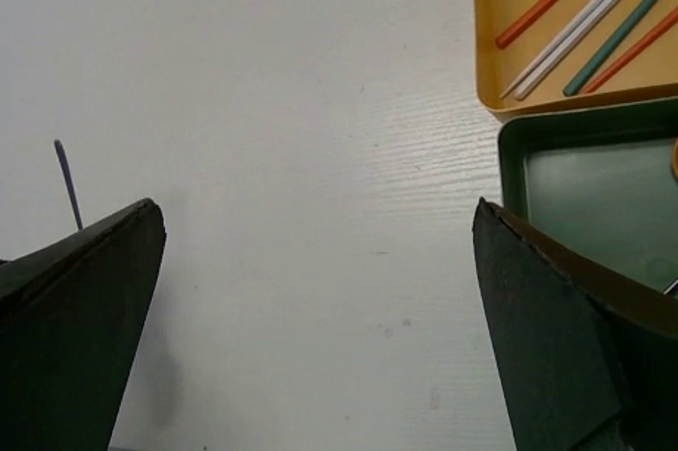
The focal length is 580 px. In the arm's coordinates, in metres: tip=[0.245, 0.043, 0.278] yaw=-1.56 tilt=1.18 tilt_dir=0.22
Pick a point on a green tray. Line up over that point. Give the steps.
Green tray: pixel (585, 171)
Spot straight below the gripper: (514, 262)
Offset right in the image ~ 0.050 m
Offset up in the image ~ 0.056 m
Image right, in the arm's axes = (cos(yaw), sin(yaw)) = (cos(-1.56), sin(-1.56)) = (0.011, -1.000)
Image up, in the arm's axes = (-sin(yaw), cos(yaw)) = (1.000, 0.011)
Move = offset right * image right + offset up * image up = 0.050 * (0.011, -1.000) + 0.056 * (1.000, 0.011) = (0.057, -0.049) m
Target = tip + move = (0.245, 0.043) + (0.057, -0.049) = (0.302, -0.006) m
Distance to move = sqrt(0.057**2 + (-0.049)**2) = 0.075 m
Lined up already (within 0.02 m)? 0.075 >= 0.02, so no
